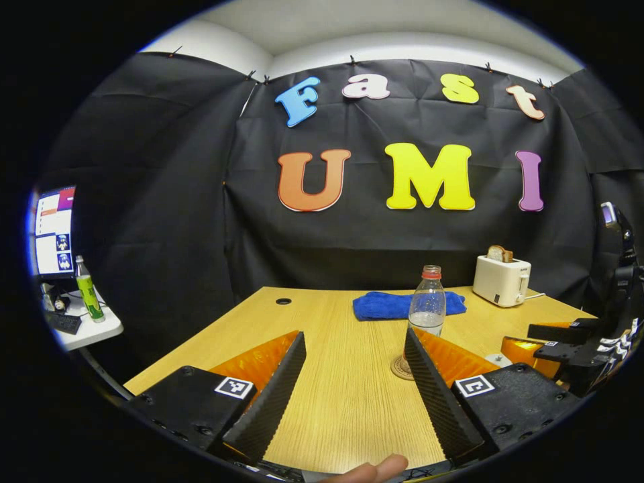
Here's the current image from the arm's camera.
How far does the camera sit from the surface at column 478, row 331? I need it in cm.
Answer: It's 37 centimeters away.
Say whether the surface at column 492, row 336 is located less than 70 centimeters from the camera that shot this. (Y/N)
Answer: Y
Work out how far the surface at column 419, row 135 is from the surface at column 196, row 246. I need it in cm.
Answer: It's about 95 centimeters.
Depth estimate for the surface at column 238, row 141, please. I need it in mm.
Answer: 804 millimeters.
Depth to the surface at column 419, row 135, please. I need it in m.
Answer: Maybe 0.65 meters.
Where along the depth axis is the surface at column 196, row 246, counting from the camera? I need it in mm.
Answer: Somewhere near 689 millimeters.
